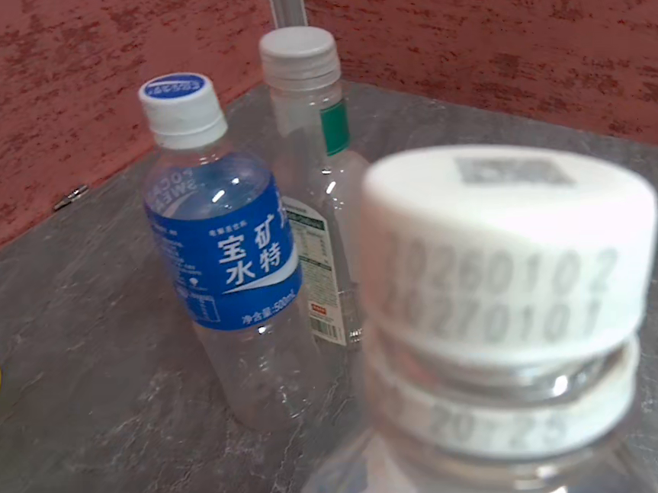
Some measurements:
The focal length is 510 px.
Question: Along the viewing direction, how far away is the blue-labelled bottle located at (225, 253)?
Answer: I'd say 27.5 cm.

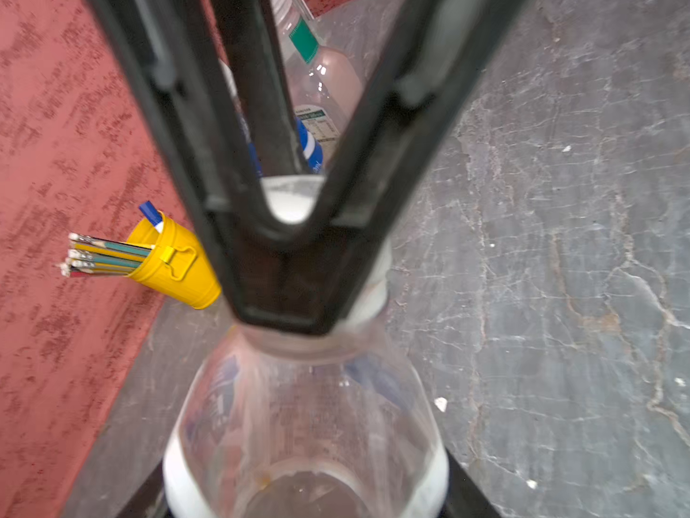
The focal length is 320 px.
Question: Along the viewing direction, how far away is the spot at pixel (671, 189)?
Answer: I'd say 24.3 cm.

